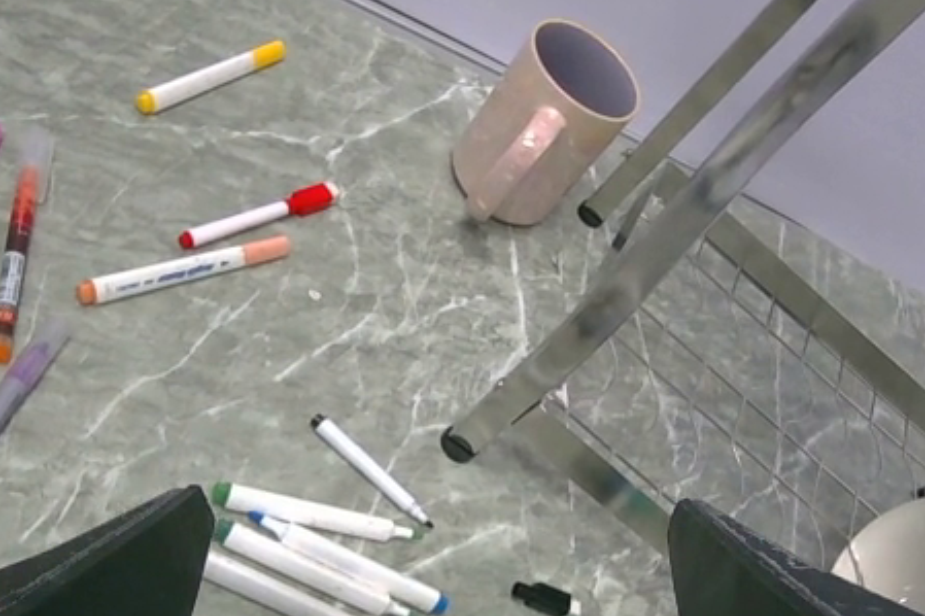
Q: Would the gripper still be short of the white pen at column 328, row 431 after advancing 8 centimeters in the direction it points?
A: Yes.
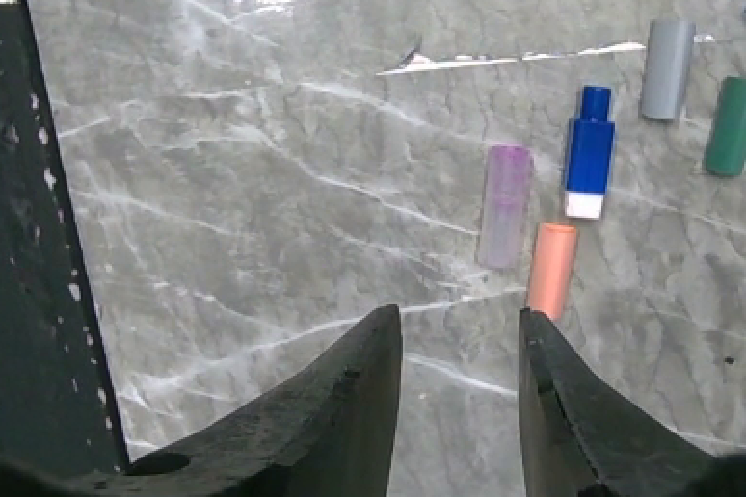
Q: Would the gripper still be short of the purple cap at column 509, row 168 after advancing 5 centimeters in the direction it points?
A: Yes.
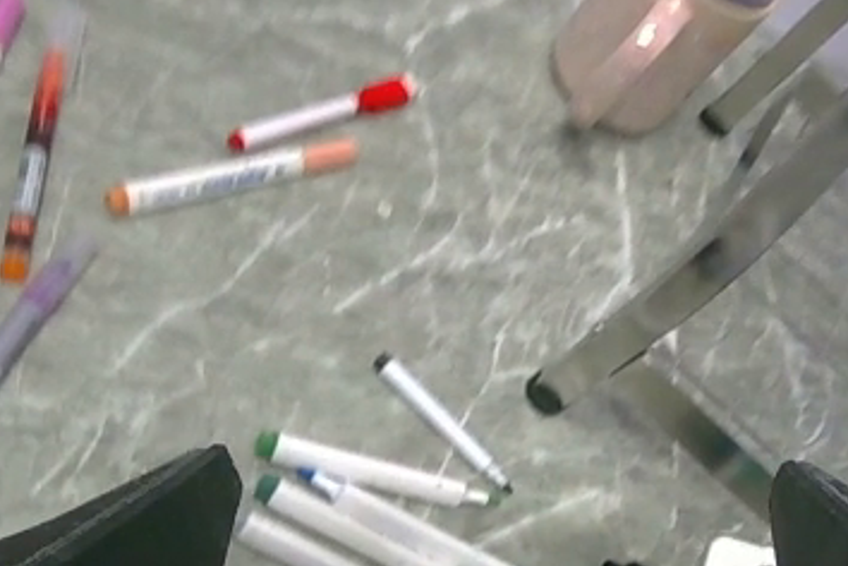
Q: Would the gripper still be short of the white pen at column 406, row 384 after advancing 10 centimeters in the direction it points?
A: Yes.
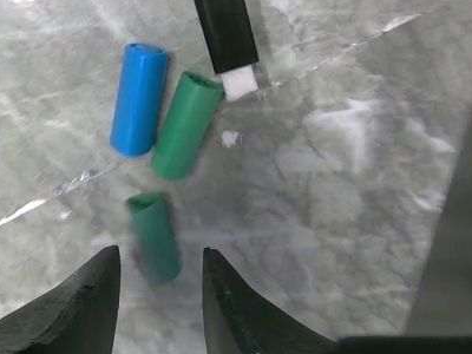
Q: Would the gripper still be short of the green cap at column 198, row 94 after advancing 1 centimeter in the direction it points?
A: Yes.
